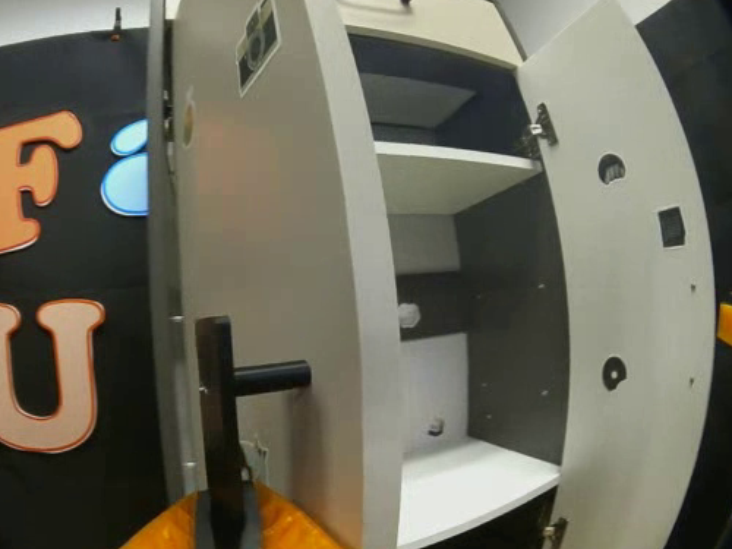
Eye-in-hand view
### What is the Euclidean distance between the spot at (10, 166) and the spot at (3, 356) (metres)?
~0.316 m

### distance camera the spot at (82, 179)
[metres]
I'd say 0.541 m.

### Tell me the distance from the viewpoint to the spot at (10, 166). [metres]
Looks like 0.504 m.

